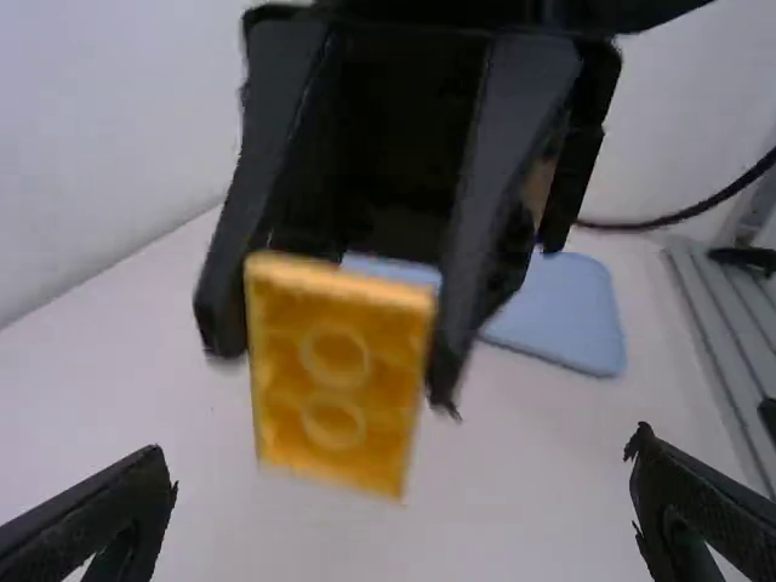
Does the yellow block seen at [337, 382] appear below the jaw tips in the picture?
No.

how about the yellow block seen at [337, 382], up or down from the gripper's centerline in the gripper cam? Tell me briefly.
Direction: up.

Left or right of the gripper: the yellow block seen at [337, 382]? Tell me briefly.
For the yellow block seen at [337, 382], it's left.

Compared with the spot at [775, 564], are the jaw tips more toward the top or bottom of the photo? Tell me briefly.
The jaw tips are closer to the top edge than the spot at [775, 564].

